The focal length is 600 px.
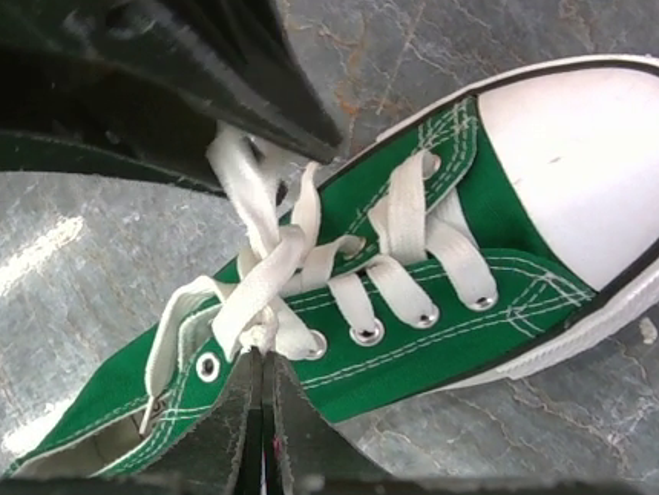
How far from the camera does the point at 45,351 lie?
0.300 m

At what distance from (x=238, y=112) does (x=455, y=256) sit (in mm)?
72

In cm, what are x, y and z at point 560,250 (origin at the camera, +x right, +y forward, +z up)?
(6.3, 17.0, -0.1)

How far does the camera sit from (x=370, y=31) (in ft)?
0.820

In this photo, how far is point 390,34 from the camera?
0.246 m

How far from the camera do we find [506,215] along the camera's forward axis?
0.581 ft

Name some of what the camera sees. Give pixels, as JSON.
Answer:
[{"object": "lace strand", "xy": [255, 278]}]

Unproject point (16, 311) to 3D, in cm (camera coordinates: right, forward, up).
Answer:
(-17.2, 31.2, -3.5)

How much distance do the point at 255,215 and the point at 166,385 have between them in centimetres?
8.4

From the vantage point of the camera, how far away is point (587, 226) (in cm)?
17.0

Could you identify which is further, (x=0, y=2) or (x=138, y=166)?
(x=138, y=166)

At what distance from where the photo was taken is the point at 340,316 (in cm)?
18.0

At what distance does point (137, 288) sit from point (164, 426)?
10.7cm

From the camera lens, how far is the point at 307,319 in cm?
18.0

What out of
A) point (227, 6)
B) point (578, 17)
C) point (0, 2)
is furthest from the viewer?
point (578, 17)

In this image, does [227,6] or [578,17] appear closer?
[227,6]

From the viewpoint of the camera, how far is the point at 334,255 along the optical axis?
188 mm

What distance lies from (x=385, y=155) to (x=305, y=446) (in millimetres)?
139
